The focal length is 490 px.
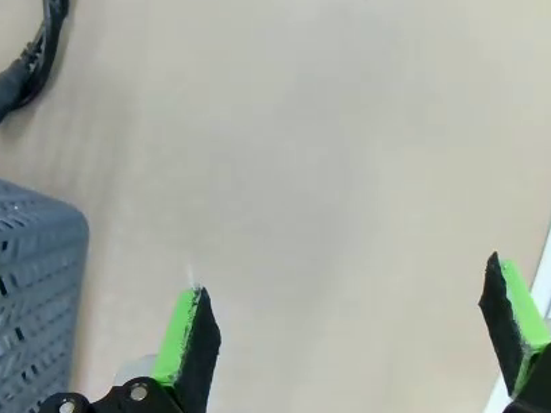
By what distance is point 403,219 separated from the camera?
0.992ft

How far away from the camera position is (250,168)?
30.7 centimetres

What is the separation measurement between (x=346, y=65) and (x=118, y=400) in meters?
0.249

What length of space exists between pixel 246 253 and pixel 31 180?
163 mm

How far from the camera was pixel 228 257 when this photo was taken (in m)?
0.314

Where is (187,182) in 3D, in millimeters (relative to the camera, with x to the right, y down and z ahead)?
(-57, -15, 312)

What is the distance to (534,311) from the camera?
0.370 feet

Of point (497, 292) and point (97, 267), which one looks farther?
point (97, 267)

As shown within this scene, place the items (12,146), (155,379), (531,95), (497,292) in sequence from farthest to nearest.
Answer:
1. (12,146)
2. (531,95)
3. (497,292)
4. (155,379)

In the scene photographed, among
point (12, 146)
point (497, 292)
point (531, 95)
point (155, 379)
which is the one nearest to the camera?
point (155, 379)

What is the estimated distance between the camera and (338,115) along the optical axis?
29.9cm

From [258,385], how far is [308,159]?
156 mm

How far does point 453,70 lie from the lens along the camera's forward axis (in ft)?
0.950

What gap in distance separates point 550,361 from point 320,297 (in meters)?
0.224

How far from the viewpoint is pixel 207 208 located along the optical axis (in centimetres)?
31.2

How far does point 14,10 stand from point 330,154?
25.7cm

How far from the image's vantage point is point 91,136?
31.4 centimetres

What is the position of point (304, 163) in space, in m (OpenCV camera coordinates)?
(0.018, -0.026, 0.304)

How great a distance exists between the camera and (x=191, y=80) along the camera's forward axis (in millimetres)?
305

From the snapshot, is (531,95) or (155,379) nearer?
(155,379)

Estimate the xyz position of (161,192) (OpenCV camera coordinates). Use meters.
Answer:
(-0.074, -0.009, 0.314)

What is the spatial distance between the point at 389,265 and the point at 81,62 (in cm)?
24.7
